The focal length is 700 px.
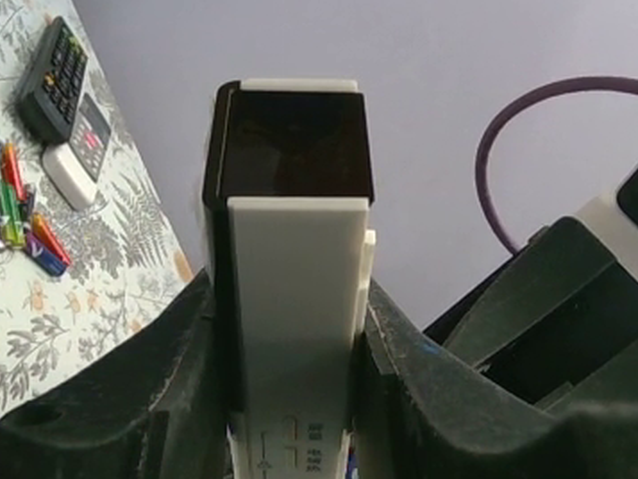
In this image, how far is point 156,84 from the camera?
783 mm

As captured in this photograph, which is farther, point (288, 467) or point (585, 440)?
point (288, 467)

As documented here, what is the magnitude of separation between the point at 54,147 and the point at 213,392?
465mm

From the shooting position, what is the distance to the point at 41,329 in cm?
43.8

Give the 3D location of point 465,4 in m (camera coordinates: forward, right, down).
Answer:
(0.748, 0.158, -0.254)

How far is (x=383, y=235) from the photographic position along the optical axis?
80.4 cm

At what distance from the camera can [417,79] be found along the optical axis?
2.517ft

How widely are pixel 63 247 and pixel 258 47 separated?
36.4 centimetres

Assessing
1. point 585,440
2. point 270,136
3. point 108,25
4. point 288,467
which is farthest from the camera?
point 108,25

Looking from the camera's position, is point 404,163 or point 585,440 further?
point 404,163

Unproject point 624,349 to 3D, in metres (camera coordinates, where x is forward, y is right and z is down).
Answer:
(0.210, 0.090, 0.032)

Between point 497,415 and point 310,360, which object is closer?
point 497,415

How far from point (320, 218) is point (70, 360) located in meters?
0.409

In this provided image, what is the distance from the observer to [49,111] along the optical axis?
1.656ft

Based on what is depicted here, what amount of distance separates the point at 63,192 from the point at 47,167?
0.023 metres

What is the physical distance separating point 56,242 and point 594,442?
484mm

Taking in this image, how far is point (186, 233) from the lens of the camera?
2.660 ft

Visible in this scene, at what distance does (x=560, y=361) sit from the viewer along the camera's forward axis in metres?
0.223

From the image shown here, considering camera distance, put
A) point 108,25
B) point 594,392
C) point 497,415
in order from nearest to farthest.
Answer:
point 497,415 → point 594,392 → point 108,25

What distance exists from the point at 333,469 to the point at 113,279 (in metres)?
0.459

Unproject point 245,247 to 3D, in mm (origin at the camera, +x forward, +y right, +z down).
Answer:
(94, -10, 1)

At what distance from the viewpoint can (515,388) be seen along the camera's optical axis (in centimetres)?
22.0

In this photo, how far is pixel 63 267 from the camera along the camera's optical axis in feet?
1.558
